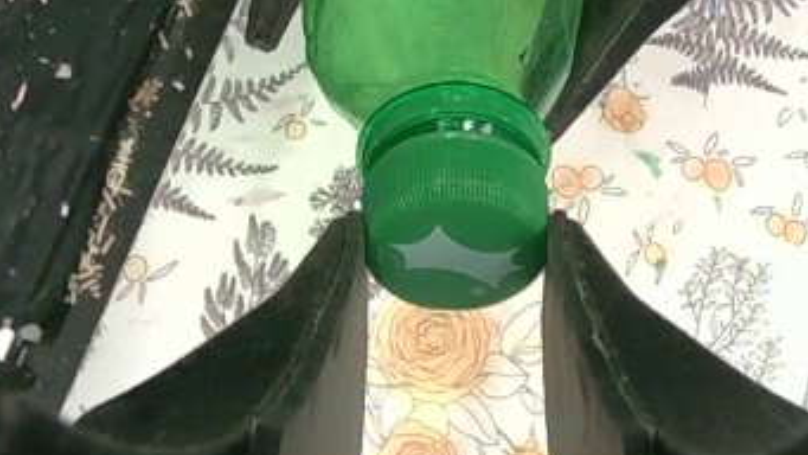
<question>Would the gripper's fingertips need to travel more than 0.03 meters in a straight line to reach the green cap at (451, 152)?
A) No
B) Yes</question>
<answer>A) No</answer>
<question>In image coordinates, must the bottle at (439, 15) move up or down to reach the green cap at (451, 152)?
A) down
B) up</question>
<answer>A) down</answer>
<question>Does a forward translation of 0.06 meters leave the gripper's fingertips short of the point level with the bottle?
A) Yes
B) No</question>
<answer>B) No</answer>
